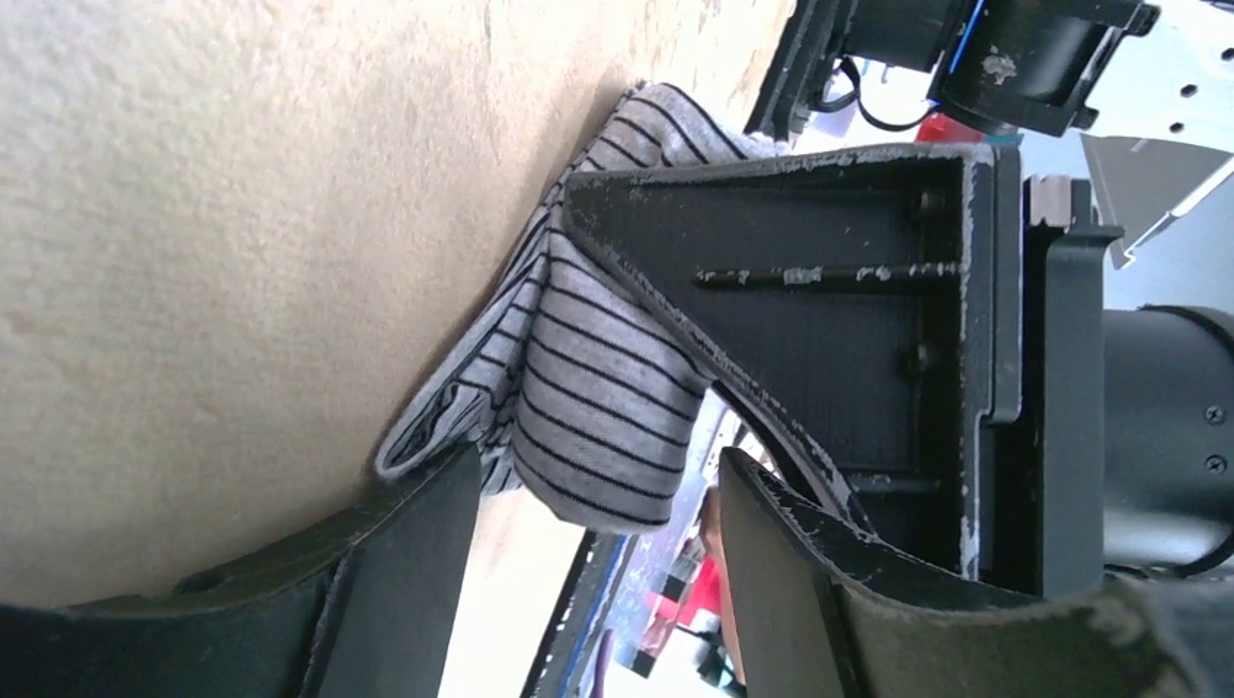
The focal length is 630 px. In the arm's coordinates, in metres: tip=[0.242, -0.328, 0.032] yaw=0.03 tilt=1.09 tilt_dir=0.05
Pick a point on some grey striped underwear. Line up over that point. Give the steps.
Grey striped underwear: at (568, 386)
Where the gripper would land: (594, 455)
Gap right in the picture ≈ 0.003 m
Gap up in the picture ≈ 0.018 m
Picture right, in the arm's axes = (cos(yaw), sin(yaw)) = (cos(0.03), sin(0.03)) = (1.000, 0.030)
Picture up, in the arm's axes = (-sin(yaw), cos(yaw)) = (-0.030, 1.000)
Move = gap right × picture right + gap up × picture up = 0.003 × (1.000, 0.030) + 0.018 × (-0.030, 1.000) = (0.002, 0.018) m
New position = tip + move = (0.242, -0.328) + (0.002, 0.018) = (0.244, -0.310) m
Length of the move = √(0.002² + 0.018²) = 0.018 m
Lined up before the move (within 0.02 m)? 0.018 < 0.02, so yes
